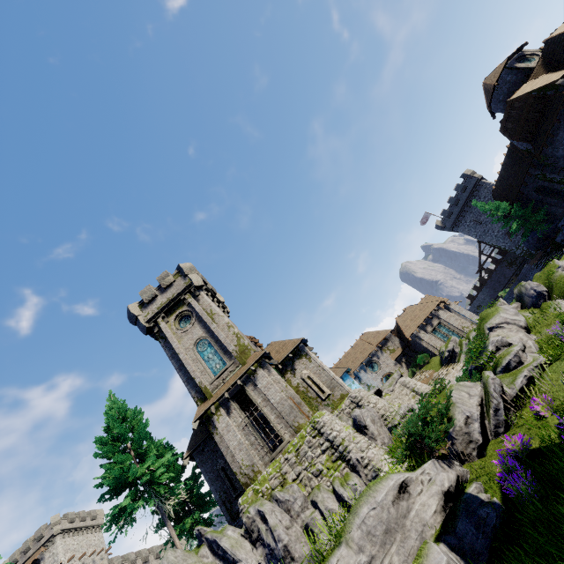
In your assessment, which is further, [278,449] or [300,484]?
[278,449]

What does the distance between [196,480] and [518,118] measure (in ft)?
143

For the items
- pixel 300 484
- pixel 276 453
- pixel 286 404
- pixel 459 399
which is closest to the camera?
pixel 459 399

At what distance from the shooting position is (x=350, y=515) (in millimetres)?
6734

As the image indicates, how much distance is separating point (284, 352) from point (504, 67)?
36.1 meters

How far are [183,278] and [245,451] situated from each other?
17096 mm

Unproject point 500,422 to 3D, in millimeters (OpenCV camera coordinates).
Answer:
(6989, 4486, 9000)

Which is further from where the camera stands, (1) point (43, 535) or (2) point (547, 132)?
(1) point (43, 535)

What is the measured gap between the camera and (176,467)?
22188 mm

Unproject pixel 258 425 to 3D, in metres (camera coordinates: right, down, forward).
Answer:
(-2.19, 13.45, 26.48)

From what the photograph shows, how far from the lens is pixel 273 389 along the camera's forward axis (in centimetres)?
1966

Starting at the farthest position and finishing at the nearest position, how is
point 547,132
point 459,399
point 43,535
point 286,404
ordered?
point 43,535 > point 547,132 > point 286,404 > point 459,399

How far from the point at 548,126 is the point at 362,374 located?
32.4 meters

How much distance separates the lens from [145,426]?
20.2 metres

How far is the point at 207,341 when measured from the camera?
23984mm

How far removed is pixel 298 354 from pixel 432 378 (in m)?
16.3

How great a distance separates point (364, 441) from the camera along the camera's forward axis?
15.5 metres

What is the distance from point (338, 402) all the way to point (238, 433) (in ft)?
24.6

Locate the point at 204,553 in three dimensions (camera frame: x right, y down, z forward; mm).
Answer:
(-4042, 14250, 14781)

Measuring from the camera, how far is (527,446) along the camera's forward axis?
7.51 m

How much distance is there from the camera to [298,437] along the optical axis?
56.8 ft

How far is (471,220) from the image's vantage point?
54000 millimetres

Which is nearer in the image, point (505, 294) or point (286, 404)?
point (286, 404)
